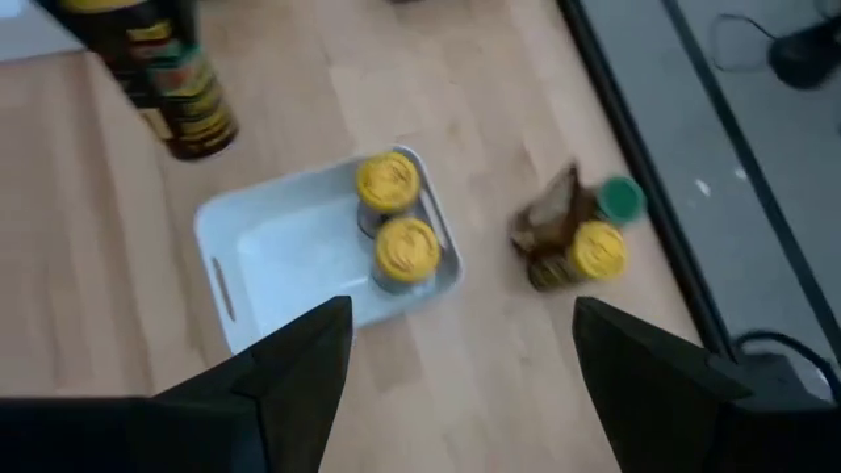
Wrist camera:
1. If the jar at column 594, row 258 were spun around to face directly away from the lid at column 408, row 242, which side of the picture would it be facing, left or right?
right
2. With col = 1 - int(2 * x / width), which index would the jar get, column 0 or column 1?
column 0
